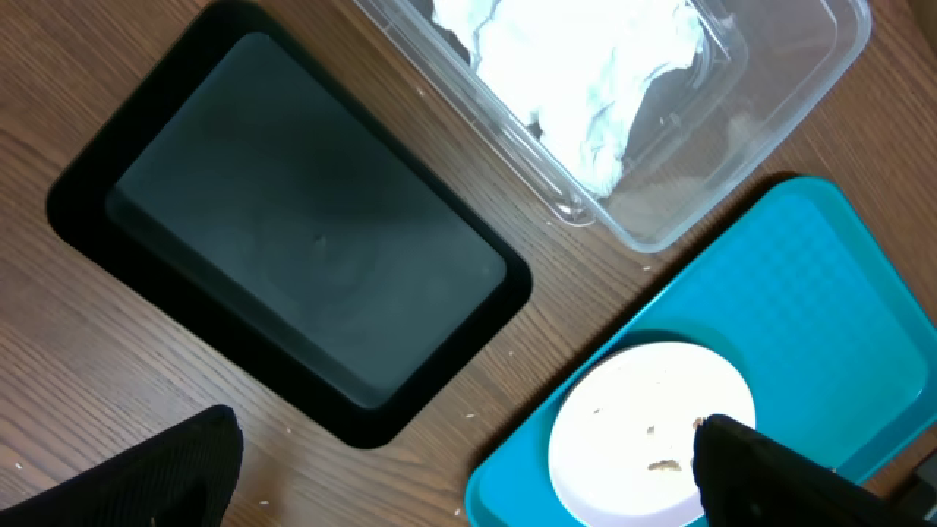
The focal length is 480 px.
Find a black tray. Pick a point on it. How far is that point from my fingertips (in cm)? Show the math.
Where the fingertips would meet: pixel (466, 434), depth ≈ 9.5 cm
Black tray: pixel (242, 196), depth ≈ 33.0 cm
Forward = object depth - fingertip depth = 33.0 - 9.5 = 23.5 cm
Right of the fingertips ≈ -15.9 cm
Down from the fingertips ≈ -8.2 cm
Straight-line distance = √(forward² + right² + down²) = √(23.5² + (-15.9)² + (-8.2)²) = 29.5 cm
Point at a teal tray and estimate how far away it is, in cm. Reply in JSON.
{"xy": [792, 299], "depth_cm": 41.6}
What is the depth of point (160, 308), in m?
0.34
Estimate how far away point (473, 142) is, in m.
0.34
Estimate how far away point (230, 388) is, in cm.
35.9
